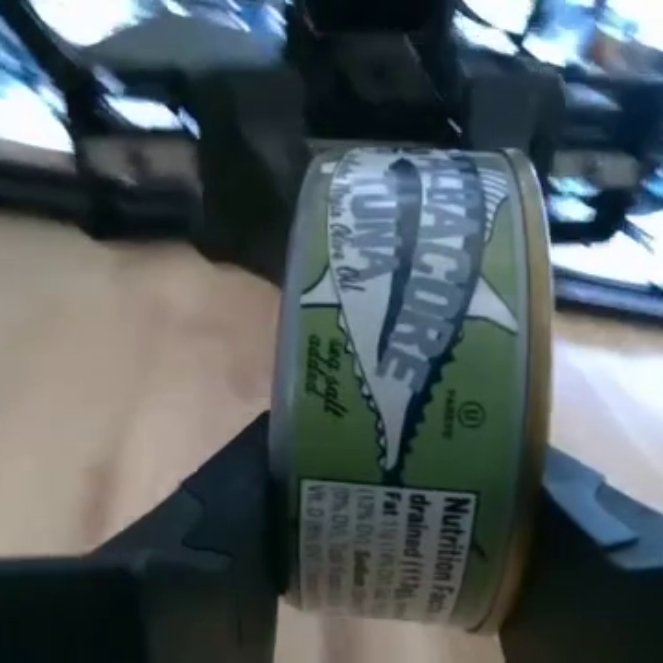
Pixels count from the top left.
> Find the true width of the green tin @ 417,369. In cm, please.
approximately 3.4 cm
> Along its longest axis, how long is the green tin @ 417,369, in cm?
approximately 6.9 cm
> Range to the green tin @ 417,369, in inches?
approximately 2.9 in
